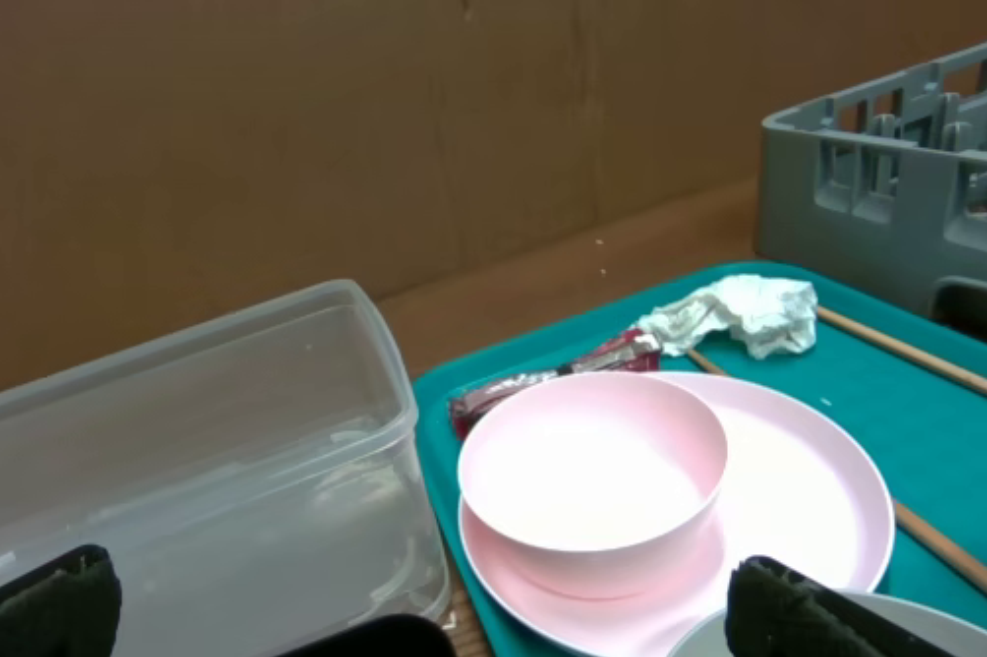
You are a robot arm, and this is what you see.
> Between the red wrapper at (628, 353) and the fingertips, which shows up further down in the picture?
The fingertips.
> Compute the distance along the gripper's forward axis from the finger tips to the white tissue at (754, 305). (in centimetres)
29.2 cm.
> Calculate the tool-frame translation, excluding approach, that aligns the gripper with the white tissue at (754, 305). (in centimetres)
Right: 20.0 cm; down: 7.1 cm.
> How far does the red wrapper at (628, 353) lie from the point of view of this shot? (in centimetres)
38.7 cm.
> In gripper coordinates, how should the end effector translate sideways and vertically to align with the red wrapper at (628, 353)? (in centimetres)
Right: 12.2 cm; down: 9.6 cm.
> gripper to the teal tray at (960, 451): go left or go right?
Right.
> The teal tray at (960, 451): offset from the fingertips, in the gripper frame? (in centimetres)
Right: 25.2 cm; down: 9.9 cm; forward: 17.7 cm.
